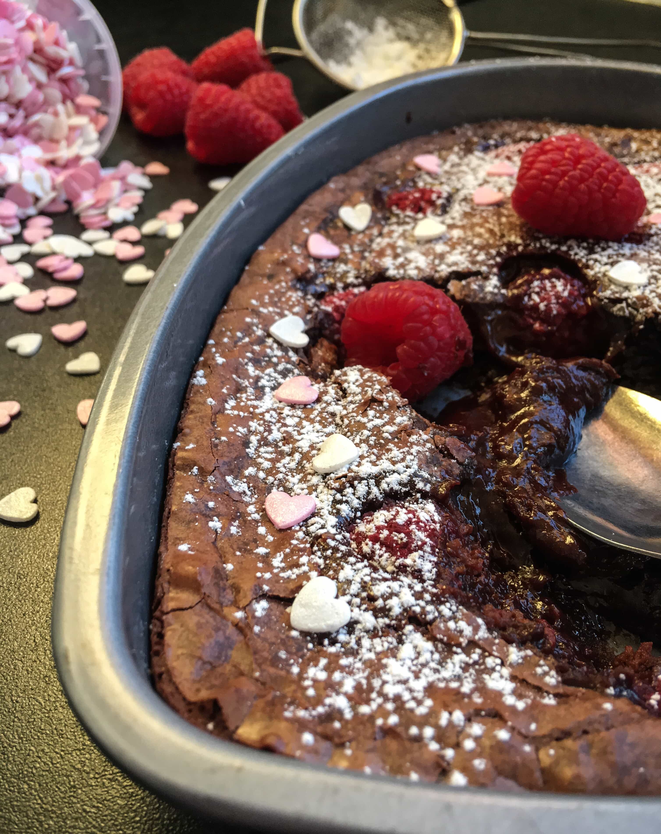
What's the camera depth reading for the surface at 335,148?
Options: 12.9cm | 19.6cm

19.6cm

Out of the fresh raspberry at pixel 577,190 and the pink heart sprinkle at pixel 289,509, which one is the farther away?
Options: the pink heart sprinkle | the fresh raspberry

the fresh raspberry

How far from the camera would you say the raspberry on dark surface at pixel 407,335 is?
Options: 15.8cm | 7.3cm

15.8cm

Guess how far the white heart sprinkle at pixel 319,607 is from the lens.
Options: 23.0cm | 12.9cm

12.9cm

